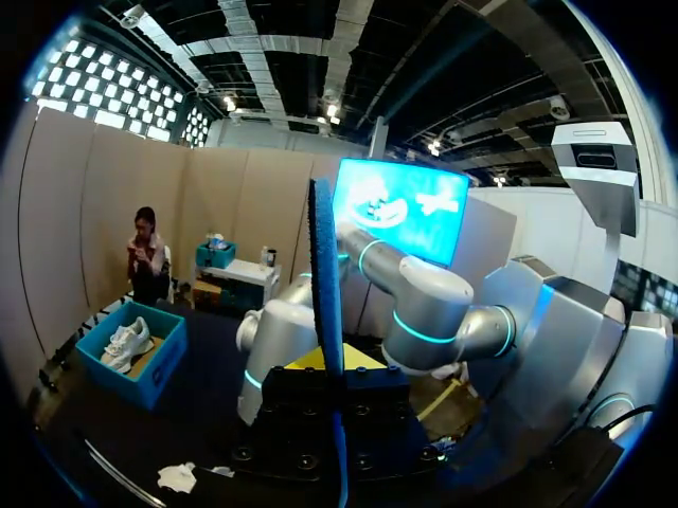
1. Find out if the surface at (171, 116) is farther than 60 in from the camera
Yes
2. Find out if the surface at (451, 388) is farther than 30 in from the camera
Yes
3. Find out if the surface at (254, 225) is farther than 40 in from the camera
Yes
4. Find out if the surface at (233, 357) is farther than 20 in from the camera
Yes
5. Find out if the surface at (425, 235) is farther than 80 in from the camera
No
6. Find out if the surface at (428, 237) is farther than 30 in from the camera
Yes
